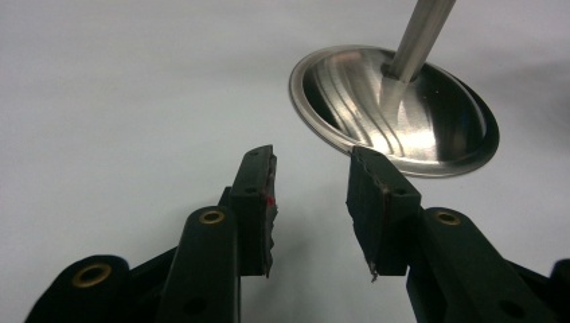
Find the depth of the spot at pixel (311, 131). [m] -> around 0.178m
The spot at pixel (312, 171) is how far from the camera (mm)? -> around 157mm
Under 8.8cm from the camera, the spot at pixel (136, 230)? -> no
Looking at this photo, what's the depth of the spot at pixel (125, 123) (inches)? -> around 6.5in
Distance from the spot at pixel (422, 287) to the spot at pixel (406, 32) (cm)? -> around 16.1cm
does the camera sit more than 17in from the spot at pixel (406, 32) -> no
